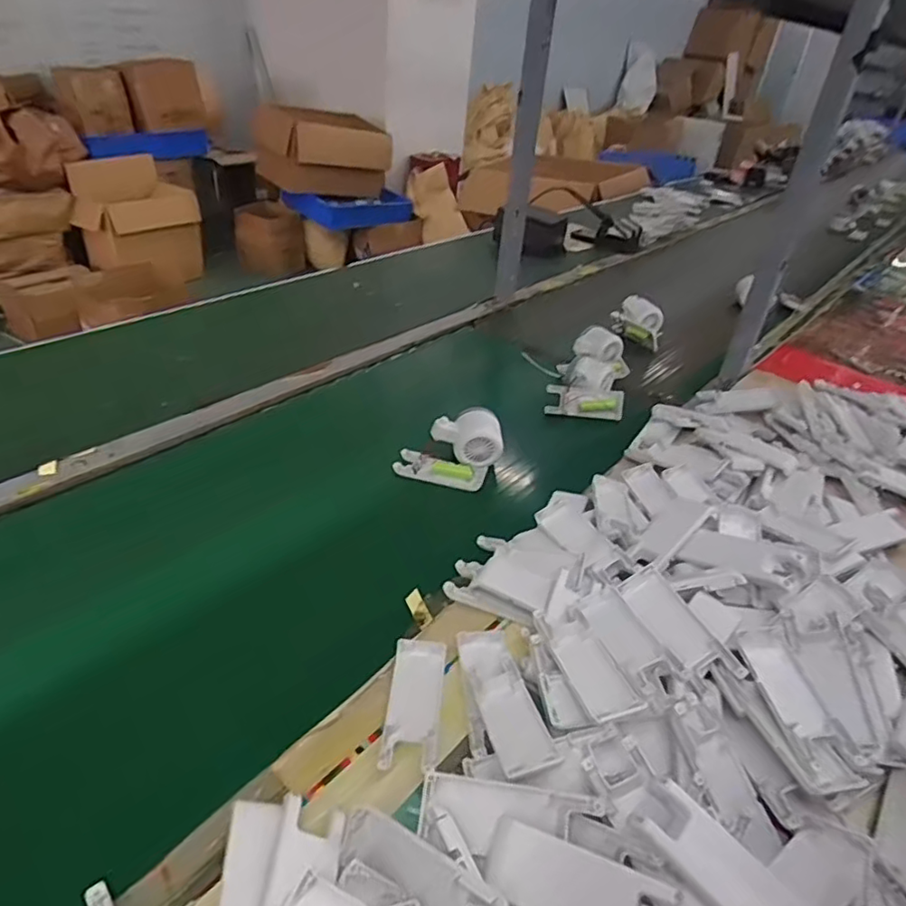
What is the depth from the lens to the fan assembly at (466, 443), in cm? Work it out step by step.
Opposite edges: (400, 450), (504, 449)
True span across the view ≈ 12.2 cm
Span in the image = sqrt((504 - 400)^2 + (450 - 449)^2) = 104 px
Focal length ≈ 610 px
Distance = focal length * true span / span in the image = 610 * 12.2 / 104 = 71.6 cm
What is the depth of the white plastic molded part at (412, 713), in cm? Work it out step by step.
Opposite edges: (403, 638), (386, 770)
True span across the view ≈ 9.9 cm
Span in the image = sqrt((403 - 386)^2 + (770 - 638)^2) = 133 px
Distance = focal length * true span / span in the image = 610 * 9.9 / 133 = 45.4 cm
